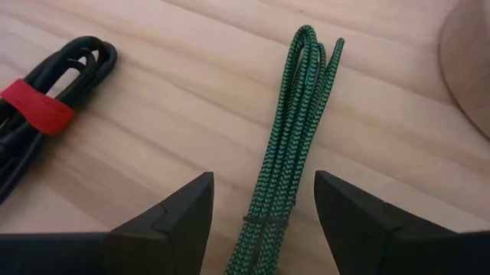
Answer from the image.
In the approach direction, what's the distance between the fingertips and the red strap (m)?
0.040
Give me the side offset to the red strap, measured from the fingertips. (Unit: m) Positive means right.
-0.122
